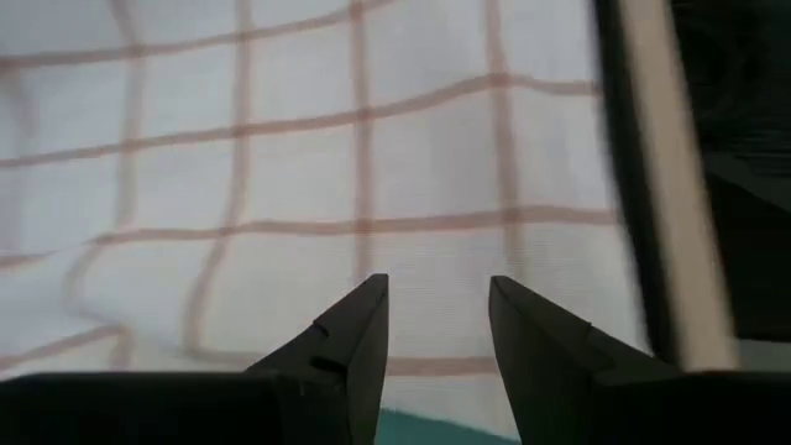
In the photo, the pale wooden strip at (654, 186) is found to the right of the gripper.
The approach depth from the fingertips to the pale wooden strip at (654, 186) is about 2 in.
